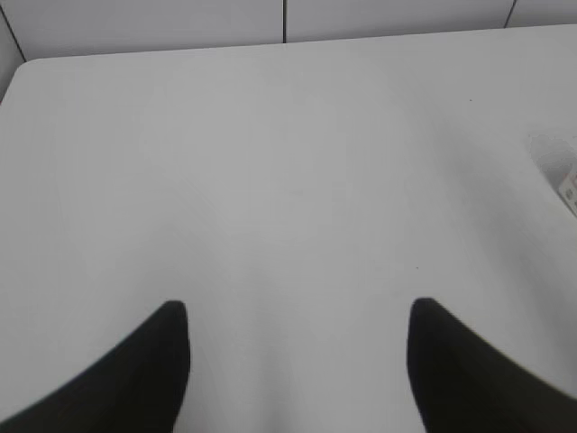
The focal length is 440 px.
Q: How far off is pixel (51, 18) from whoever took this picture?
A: Pixel (51, 18) sits about 0.617 metres away.
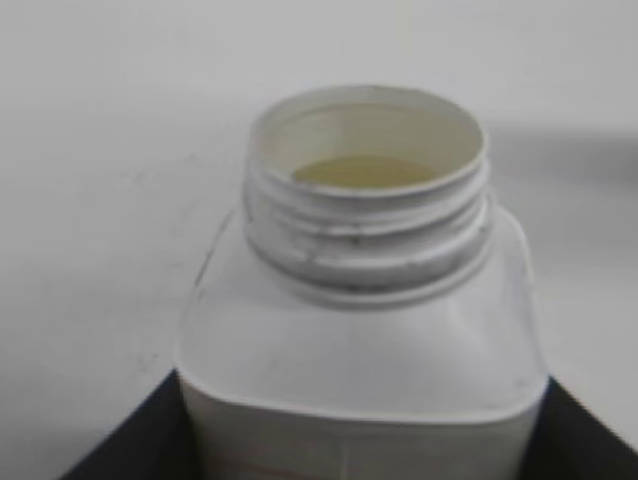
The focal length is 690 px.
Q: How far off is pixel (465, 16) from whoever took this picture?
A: Pixel (465, 16) sits about 0.512 metres away.
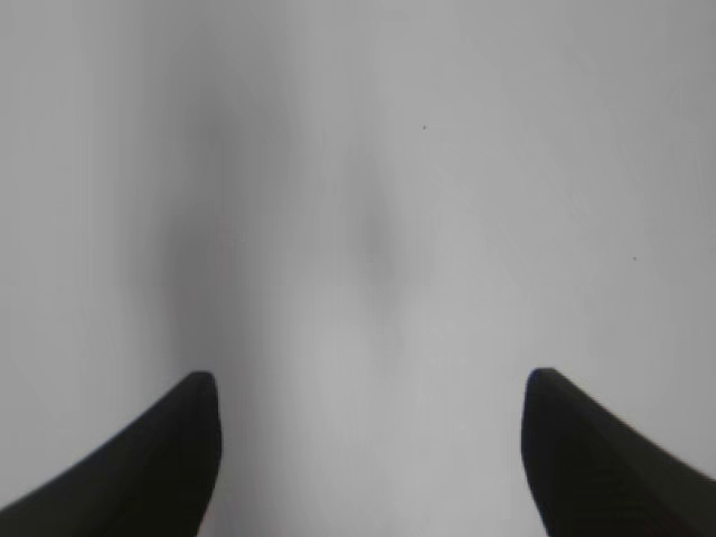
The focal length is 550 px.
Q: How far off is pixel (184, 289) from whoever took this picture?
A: Pixel (184, 289) sits about 0.306 metres away.
